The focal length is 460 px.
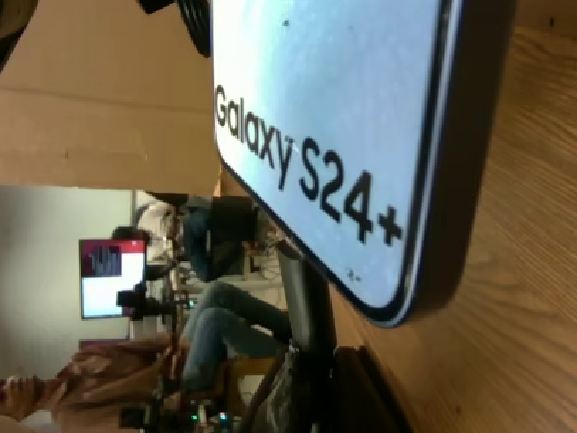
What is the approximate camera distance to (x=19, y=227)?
3598mm

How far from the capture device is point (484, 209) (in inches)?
13.64

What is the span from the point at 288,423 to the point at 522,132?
310 mm

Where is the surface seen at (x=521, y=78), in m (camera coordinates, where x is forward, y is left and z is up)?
(0.311, -0.167, 0.099)

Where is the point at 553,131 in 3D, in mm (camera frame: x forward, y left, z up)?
(285, -175, 56)

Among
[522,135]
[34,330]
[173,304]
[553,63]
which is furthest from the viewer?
[34,330]

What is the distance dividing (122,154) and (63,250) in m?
3.204

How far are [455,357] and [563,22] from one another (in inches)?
10.47

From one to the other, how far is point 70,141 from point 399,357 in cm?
59.3

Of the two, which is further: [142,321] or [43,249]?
[43,249]

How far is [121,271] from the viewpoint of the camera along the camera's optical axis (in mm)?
2752

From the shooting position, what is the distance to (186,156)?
800 mm

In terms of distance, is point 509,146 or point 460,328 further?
point 460,328

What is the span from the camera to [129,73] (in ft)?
2.413

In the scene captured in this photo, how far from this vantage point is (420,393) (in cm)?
42.5

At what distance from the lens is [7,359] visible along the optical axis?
11.626ft

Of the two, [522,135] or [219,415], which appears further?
[219,415]

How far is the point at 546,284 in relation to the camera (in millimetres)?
291

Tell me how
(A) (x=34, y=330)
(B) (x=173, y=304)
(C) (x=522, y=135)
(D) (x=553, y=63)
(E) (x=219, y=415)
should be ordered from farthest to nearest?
1. (A) (x=34, y=330)
2. (B) (x=173, y=304)
3. (E) (x=219, y=415)
4. (C) (x=522, y=135)
5. (D) (x=553, y=63)

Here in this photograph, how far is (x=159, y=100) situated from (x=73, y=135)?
5.61 inches

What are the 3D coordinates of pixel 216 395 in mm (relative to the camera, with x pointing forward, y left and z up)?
(1814, 271, -683)

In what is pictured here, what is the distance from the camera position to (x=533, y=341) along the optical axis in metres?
0.300

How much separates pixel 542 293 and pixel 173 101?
63.7cm
